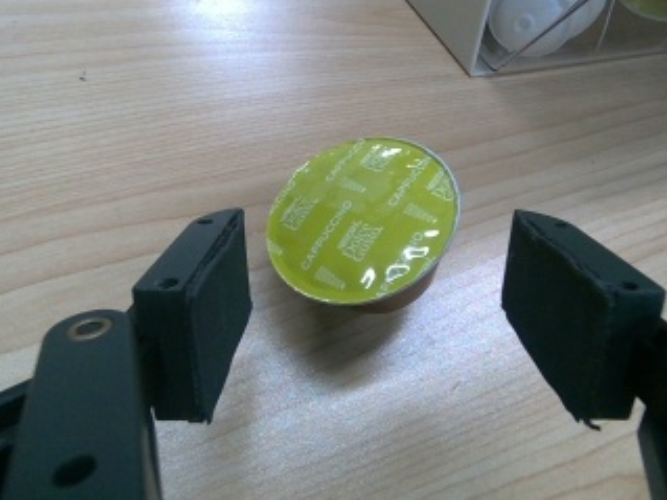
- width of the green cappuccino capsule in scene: 5.3 cm
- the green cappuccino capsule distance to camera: 11.8 cm
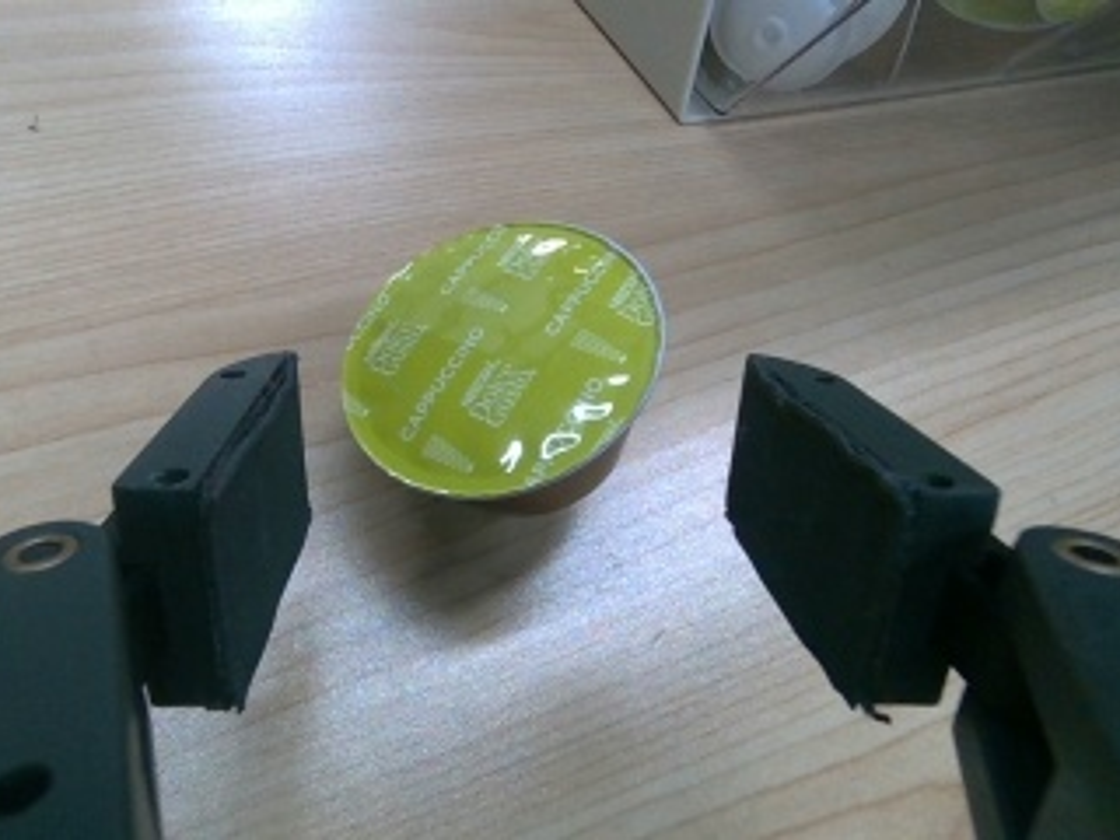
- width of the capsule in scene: 5.2 cm
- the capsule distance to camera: 11.9 cm
